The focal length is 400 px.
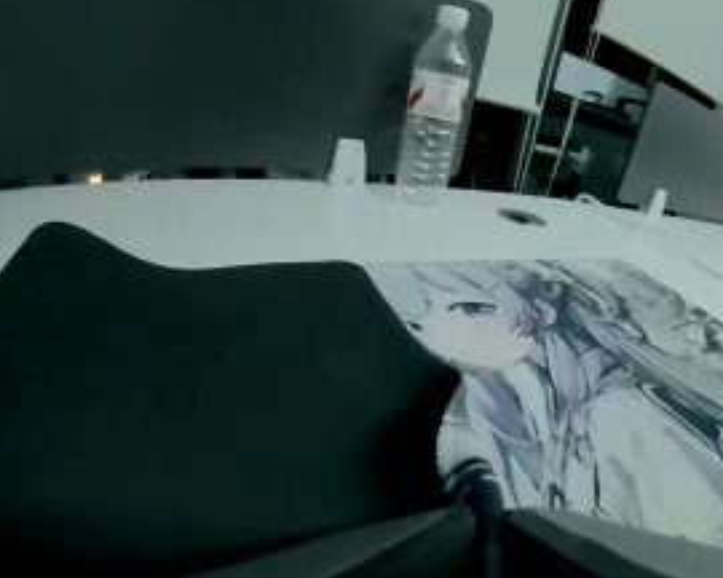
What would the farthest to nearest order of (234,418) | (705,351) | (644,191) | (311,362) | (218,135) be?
1. (644,191)
2. (218,135)
3. (705,351)
4. (311,362)
5. (234,418)

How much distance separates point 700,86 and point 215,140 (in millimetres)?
1352

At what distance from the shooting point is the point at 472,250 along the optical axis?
1.224 ft

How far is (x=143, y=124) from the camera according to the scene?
0.427 m

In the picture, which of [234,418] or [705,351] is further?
[705,351]

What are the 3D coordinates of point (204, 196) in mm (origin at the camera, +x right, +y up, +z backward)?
(-166, 96, -434)

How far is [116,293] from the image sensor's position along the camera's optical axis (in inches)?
9.15

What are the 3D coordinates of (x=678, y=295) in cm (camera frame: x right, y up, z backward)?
(32.5, -0.2, -33.4)

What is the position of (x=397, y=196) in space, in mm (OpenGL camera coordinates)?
(41, 113, -493)

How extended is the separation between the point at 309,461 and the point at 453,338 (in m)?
0.120

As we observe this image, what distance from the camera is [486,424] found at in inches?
6.90

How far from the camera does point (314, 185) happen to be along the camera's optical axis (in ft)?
1.667

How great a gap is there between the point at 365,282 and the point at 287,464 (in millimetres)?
157

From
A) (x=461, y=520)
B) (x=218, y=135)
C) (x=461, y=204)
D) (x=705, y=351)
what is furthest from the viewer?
(x=461, y=204)

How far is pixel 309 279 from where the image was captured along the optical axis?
0.918 ft

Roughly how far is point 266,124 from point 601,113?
88.9 cm

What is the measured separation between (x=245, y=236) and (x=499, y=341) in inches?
8.86

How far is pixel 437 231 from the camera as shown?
40.7 centimetres

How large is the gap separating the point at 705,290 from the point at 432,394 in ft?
1.313

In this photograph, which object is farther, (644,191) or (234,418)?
(644,191)

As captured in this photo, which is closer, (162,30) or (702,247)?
(162,30)

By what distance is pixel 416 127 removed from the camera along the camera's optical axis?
1.453 ft

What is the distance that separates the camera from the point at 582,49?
774 mm
